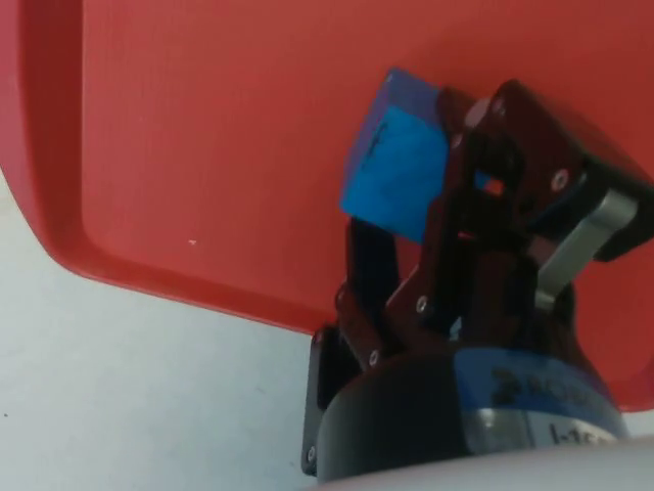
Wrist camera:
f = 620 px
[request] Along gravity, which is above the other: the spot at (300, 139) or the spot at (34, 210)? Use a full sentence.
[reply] The one that's higher is the spot at (34, 210).
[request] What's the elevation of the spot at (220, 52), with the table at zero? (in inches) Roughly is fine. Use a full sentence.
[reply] Measured up from the table, the spot at (220, 52) is at 0 in.
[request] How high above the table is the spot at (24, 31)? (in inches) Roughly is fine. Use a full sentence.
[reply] Relative to the table, the height of the spot at (24, 31) is 1 in.
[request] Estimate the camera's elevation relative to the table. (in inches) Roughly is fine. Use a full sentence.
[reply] The camera is 11 in above the table.
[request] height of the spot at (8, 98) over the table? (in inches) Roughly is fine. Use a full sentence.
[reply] The spot at (8, 98) is 1 in above the table.
